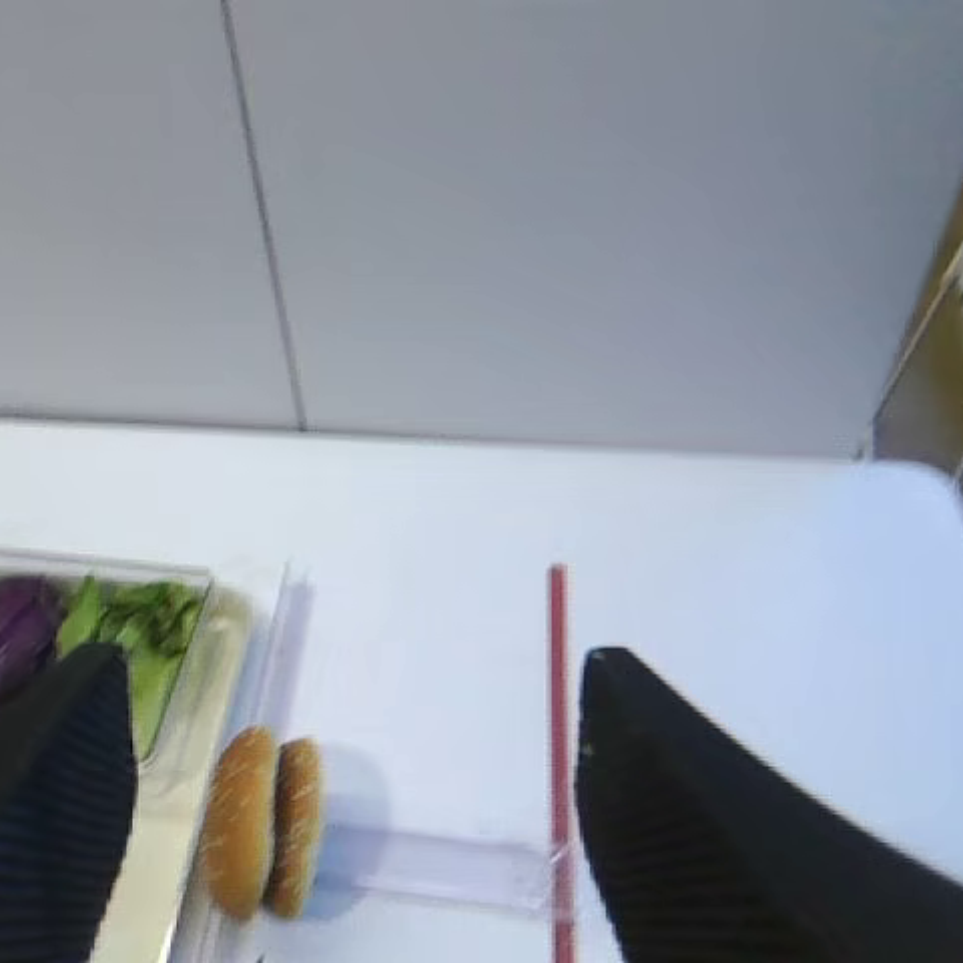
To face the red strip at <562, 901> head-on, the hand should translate 11 centimeters to the right and 33 centimeters down.
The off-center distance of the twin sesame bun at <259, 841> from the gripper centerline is 4 centimeters to the left.
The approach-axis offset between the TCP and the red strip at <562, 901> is 29 centimeters.
